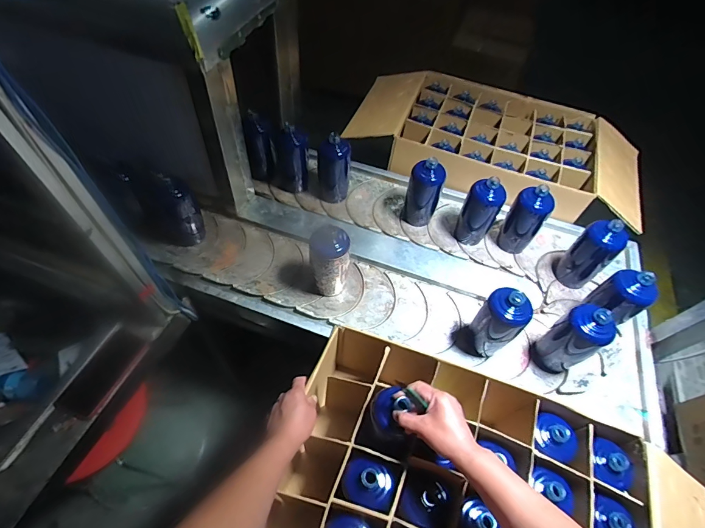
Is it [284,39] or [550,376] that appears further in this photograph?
[284,39]

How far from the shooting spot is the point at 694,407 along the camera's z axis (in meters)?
1.167

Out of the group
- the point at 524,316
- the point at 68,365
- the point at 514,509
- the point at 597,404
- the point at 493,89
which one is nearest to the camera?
the point at 514,509

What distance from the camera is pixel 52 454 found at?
2.122ft

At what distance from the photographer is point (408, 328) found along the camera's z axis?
811 mm

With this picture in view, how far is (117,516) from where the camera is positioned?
1137mm

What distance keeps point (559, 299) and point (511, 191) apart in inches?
12.67

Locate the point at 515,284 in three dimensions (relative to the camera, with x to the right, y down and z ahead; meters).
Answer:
(0.389, 0.049, 0.894)

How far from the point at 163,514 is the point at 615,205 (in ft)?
5.228

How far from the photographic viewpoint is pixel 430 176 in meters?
0.877

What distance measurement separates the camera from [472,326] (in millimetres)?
809

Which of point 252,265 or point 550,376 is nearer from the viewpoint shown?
point 550,376

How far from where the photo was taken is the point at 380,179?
1071mm

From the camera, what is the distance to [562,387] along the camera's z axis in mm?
758

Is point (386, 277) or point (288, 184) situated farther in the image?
point (288, 184)

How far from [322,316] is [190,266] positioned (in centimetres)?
32.9

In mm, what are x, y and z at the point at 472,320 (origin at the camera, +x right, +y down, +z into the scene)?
(260, 124, 816)

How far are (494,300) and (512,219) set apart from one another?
1.171ft

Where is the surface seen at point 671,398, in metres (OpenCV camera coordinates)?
(1.163, 0.492, 1.367)

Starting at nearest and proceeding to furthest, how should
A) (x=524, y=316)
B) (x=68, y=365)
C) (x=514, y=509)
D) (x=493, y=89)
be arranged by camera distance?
(x=514, y=509) → (x=524, y=316) → (x=68, y=365) → (x=493, y=89)

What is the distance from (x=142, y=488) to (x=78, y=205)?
3.529 feet

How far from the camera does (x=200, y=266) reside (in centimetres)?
85.7

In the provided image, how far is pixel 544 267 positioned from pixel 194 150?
34.82 inches
